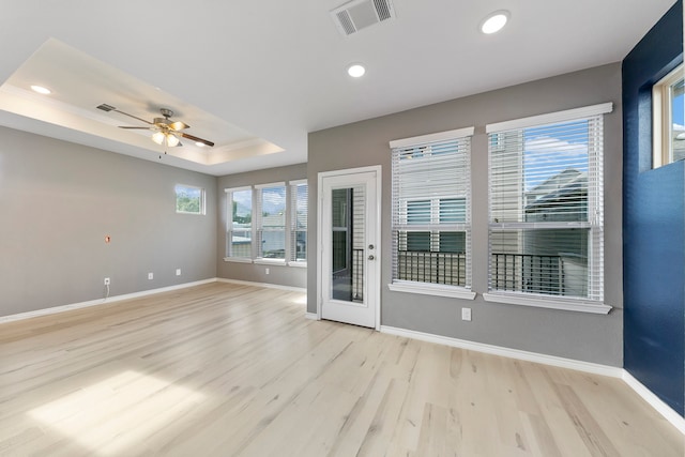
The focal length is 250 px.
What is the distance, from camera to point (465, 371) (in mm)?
2258

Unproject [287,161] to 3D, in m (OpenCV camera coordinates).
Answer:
(-1.17, -1.43, 5.26)

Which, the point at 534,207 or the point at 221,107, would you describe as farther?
the point at 221,107

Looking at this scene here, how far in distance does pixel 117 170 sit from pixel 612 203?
279 inches

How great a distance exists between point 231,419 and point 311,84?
9.59 feet

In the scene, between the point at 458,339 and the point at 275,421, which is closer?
the point at 275,421

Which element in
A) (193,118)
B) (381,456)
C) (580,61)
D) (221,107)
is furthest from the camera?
(193,118)

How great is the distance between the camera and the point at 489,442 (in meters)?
1.50

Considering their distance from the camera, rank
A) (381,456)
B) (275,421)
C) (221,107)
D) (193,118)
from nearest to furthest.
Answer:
(381,456) < (275,421) < (221,107) < (193,118)

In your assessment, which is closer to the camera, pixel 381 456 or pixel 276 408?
pixel 381 456

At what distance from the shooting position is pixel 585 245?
2.31 metres

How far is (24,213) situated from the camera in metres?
3.67

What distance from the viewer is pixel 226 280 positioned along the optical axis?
6.39 meters

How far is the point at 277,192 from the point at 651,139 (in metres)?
5.48

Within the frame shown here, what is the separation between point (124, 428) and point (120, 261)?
13.8 feet

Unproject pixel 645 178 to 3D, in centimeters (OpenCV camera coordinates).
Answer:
(232, -39, 190)

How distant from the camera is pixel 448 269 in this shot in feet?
9.59

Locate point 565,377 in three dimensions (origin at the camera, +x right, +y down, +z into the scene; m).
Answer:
(1.94, 1.30, 2.16)

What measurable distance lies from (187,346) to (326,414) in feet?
6.27

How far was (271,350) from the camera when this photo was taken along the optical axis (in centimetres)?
267

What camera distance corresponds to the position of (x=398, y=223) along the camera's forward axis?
312cm

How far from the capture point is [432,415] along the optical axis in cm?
172

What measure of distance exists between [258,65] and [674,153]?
3352 mm
